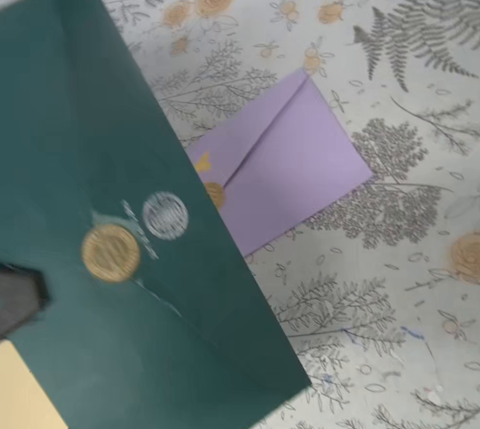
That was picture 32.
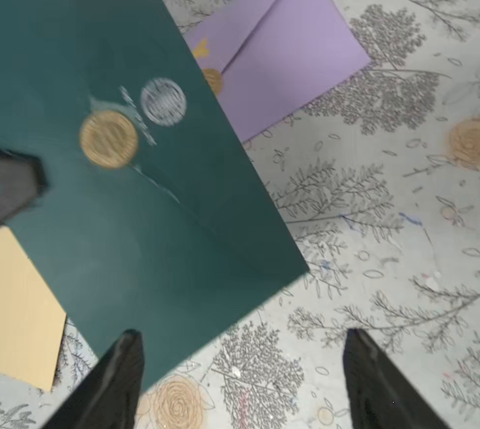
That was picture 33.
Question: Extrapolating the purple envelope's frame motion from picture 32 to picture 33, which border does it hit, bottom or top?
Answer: top

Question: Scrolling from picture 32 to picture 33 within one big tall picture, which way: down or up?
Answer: down

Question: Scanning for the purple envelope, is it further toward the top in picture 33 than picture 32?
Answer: yes

